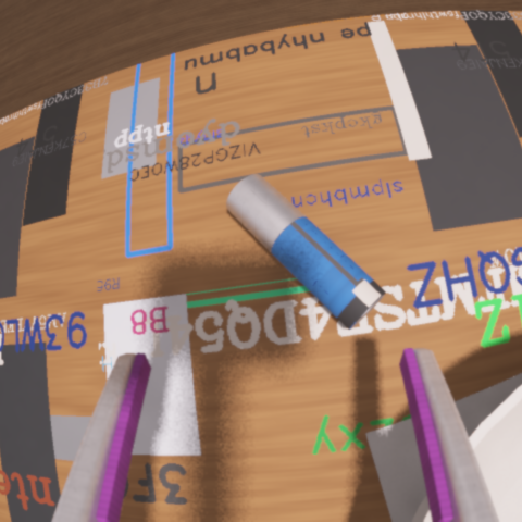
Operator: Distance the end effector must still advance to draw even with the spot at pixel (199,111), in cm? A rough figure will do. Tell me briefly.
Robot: I'd say 12 cm.
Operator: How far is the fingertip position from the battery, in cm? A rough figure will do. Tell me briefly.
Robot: My estimate: 5 cm.
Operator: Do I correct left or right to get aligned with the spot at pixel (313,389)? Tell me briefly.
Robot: I'd say right.
